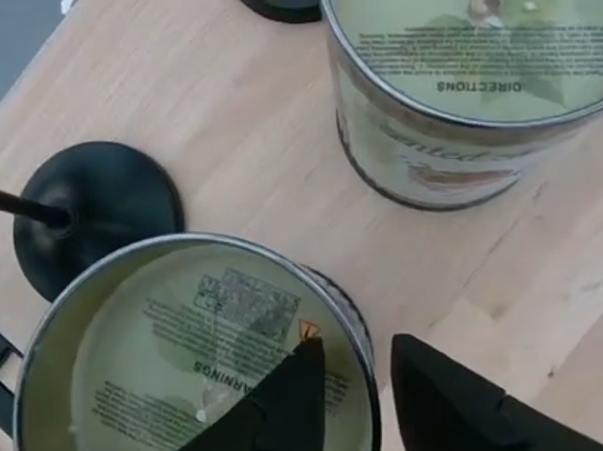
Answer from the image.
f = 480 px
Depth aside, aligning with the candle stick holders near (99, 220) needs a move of 8.9 centimeters left and 1.2 centimeters up.
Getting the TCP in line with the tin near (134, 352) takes 5.1 centimeters left and 0.2 centimeters down.
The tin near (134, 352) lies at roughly 11.3 centimeters from the camera.
